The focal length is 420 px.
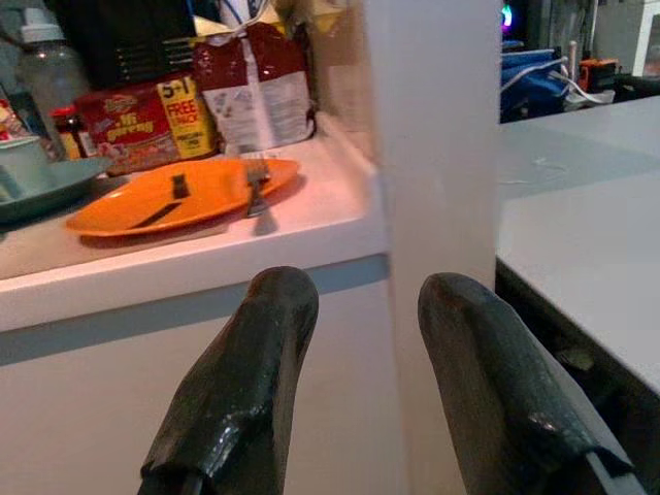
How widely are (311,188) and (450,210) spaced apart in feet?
0.47

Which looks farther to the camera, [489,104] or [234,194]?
[234,194]

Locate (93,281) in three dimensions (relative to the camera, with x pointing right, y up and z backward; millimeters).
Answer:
(-187, -25, -322)

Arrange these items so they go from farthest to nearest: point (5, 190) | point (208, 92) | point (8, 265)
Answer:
point (208, 92), point (5, 190), point (8, 265)

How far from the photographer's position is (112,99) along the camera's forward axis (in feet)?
1.98

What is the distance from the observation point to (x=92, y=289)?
1.064 feet

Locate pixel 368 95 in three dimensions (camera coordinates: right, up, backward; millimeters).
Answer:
(24, 112, -308)

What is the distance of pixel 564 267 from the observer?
38.0 cm

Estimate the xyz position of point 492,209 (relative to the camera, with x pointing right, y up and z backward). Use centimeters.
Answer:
(12.8, 3.2, -34.2)

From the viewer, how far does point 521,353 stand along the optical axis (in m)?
0.07

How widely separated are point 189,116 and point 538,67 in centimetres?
74.8

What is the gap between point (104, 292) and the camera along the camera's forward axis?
1.071ft

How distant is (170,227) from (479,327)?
12.93 inches

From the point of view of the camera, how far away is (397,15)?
0.27 meters

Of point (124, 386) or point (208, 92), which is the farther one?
point (208, 92)

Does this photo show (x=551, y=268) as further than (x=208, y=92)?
No

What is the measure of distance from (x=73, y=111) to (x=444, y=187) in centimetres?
60.9

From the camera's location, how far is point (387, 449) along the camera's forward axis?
0.48 metres

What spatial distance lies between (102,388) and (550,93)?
101.1cm

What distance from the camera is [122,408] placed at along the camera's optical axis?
15.95 inches

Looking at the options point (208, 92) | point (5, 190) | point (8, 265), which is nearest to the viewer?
point (8, 265)

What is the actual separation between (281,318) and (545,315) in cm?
32.6

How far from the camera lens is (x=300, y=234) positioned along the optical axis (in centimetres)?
33.0
